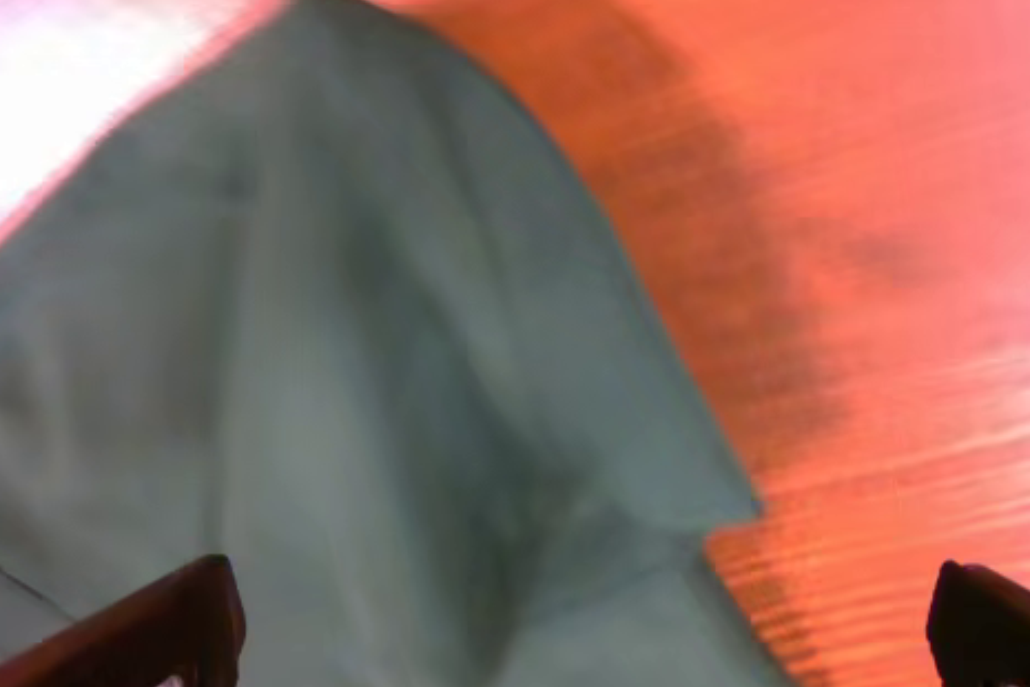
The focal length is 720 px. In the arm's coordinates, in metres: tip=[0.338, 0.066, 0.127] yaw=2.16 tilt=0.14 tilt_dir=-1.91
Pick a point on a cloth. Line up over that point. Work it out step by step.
Cloth: pixel (295, 357)
Going straight down, the gripper lands at: (641, 302)
Error right in the image: about -0.117 m
Error up in the image: about -0.024 m
Image right, in the arm's axes = (cos(yaw), sin(yaw)) = (cos(2.16), sin(2.16)) = (-0.556, 0.831)
Image up, in the arm's axes = (-sin(yaw), cos(yaw)) = (-0.831, -0.556)
Move = error right * image right + error up * image up = -0.117 * (-0.556, 0.831) + (-0.024) * (-0.831, -0.556) = (0.085, -0.084) m
Target = tip + move = (0.338, 0.066) + (0.085, -0.084) = (0.423, -0.018) m
Length of the move = sqrt(0.085^2 + (-0.084)^2) = 0.120 m
Lined up before the move (within 0.02 m)? 0.120 >= 0.02, so no
